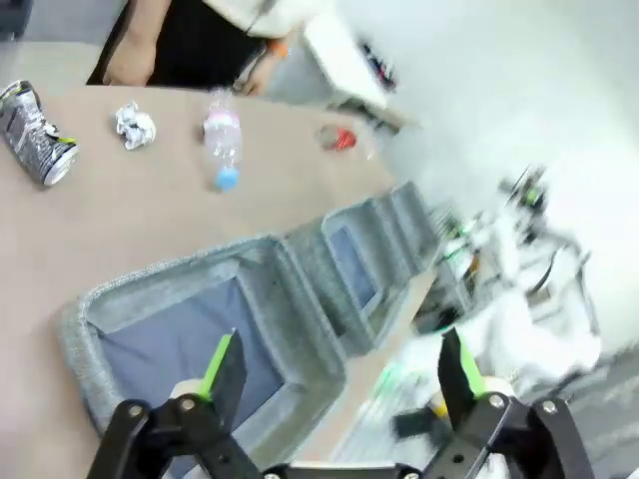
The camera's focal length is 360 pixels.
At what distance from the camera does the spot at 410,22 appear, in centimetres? 322.6 cm
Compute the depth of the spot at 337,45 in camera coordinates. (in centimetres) 140.3 cm
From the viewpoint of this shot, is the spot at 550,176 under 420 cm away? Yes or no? Yes
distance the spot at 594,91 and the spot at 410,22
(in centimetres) 202.5 cm
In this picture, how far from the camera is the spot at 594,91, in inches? 102.1 in
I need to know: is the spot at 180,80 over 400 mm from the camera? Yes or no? Yes
